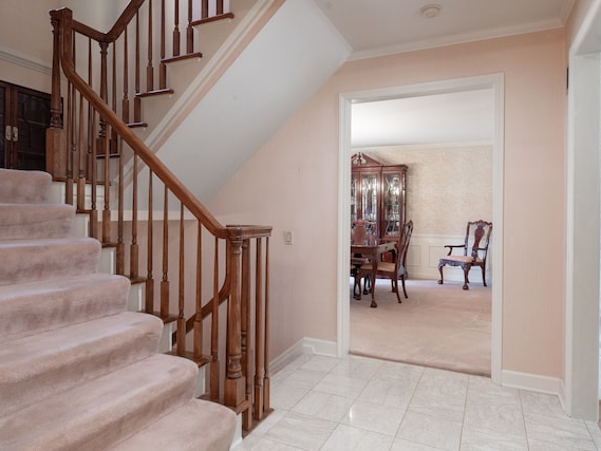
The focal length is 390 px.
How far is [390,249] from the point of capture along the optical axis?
5.56m

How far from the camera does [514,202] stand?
2.67 m

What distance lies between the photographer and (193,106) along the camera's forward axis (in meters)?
2.54

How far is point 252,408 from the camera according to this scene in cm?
221

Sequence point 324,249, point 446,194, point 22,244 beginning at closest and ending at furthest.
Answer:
point 22,244 → point 324,249 → point 446,194

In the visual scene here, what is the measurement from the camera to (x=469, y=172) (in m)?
7.30

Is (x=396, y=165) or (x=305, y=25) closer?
(x=305, y=25)

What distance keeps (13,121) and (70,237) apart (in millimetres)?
1687

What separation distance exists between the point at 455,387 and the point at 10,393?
249 centimetres

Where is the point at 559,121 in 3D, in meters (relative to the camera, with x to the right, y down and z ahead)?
(1.68, -0.67, 2.54)

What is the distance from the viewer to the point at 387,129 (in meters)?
6.27

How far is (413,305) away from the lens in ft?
17.0

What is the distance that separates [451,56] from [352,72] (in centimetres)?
76

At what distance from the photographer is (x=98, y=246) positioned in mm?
2263

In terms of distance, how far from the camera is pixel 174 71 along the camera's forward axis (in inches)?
101

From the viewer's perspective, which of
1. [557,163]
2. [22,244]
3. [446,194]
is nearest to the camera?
[22,244]

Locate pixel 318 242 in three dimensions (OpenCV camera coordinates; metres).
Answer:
(0.15, 0.14, 3.33)

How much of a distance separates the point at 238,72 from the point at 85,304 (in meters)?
1.62

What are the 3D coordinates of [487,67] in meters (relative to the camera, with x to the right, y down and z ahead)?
(1.32, -1.12, 2.77)

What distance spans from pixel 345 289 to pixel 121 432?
6.75 ft

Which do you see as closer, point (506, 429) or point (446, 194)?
point (506, 429)

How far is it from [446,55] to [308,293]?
2145 millimetres

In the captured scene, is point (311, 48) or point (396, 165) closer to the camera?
point (311, 48)
